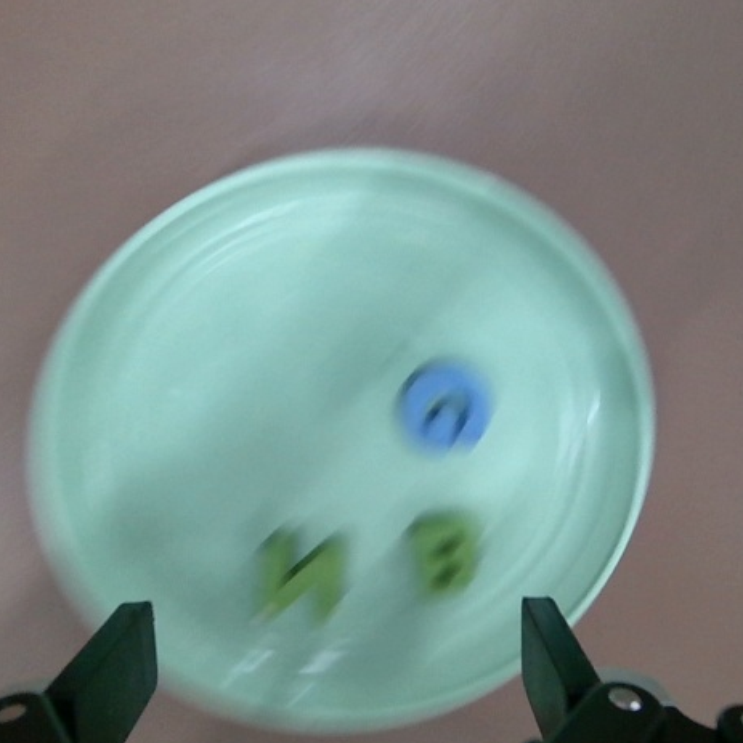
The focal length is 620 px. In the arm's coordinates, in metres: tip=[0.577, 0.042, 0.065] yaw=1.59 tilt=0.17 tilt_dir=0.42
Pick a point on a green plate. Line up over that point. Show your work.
Green plate: pixel (231, 365)
Where the gripper would land: (335, 498)
Gap right in the image ≈ -0.034 m
Gap up in the image ≈ 0.052 m
Image right, in the arm's axes = (cos(yaw), sin(yaw)) = (cos(1.59), sin(1.59)) = (-0.019, 1.000)
Image up, in the arm's axes = (-sin(yaw), cos(yaw)) = (-1.000, -0.019)
Move = gap right × image right + gap up × image up = -0.034 × (-0.019, 1.000) + 0.052 × (-1.000, -0.019) = (-0.051, -0.035) m
Target = tip + move = (0.577, 0.042) + (-0.051, -0.035) = (0.526, 0.007) m
Length of the move = √((-0.051)² + (-0.035)²) = 0.062 m
Lined up before the move (within 0.02 m)? 0.062 ≥ 0.02, so no
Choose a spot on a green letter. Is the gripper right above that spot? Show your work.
Green letter: pixel (288, 581)
Where the gripper would land: (335, 498)
Gap right in the image ≈ -0.019 m
Gap up in the image ≈ -0.031 m
Image right, in the arm's axes = (cos(yaw), sin(yaw)) = (cos(1.59), sin(1.59)) = (-0.019, 1.000)
Image up, in the arm's axes = (-sin(yaw), cos(yaw)) = (-1.000, -0.019)
Move = gap right × image right + gap up × image up = -0.019 × (-0.019, 1.000) + (-0.031) × (-1.000, -0.019) = (0.031, -0.018) m
Target = tip + move = (0.577, 0.042) + (0.031, -0.018) = (0.608, 0.024) m
Length of the move = √(0.031² + (-0.018)²) = 0.036 m
Lined up (within 0.02 m)? 0.036 ≥ 0.02, so no
